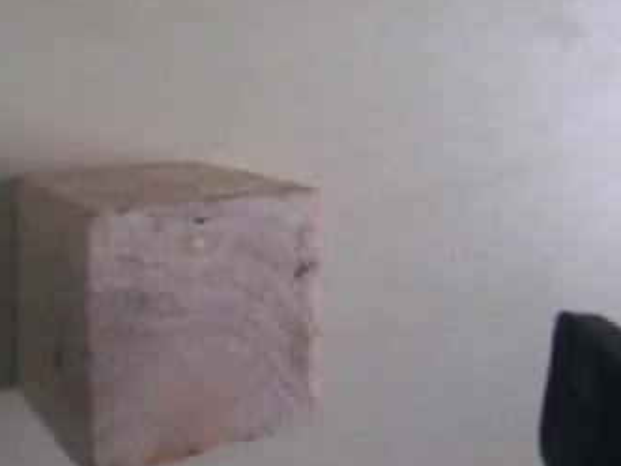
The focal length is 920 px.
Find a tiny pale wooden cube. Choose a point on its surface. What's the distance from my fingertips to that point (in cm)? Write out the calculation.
Where the fingertips would meet: at (272, 375), depth ≈ 12.0 cm
Tiny pale wooden cube: at (171, 274), depth ≈ 13.7 cm
Ahead = object depth - fingertip depth = 13.7 - 12.0 = 1.7 cm
Right of the fingertips ≈ -1.5 cm
Down from the fingertips ≈ -1.0 cm
Straight-line distance = sqrt(ahead^2 + right^2 + down^2) = sqrt(1.7^2 + (-1.5)^2 + (-1.0)^2) = 2.5 cm
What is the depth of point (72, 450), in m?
0.141
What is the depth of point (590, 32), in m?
0.235
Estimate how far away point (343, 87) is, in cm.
19.9
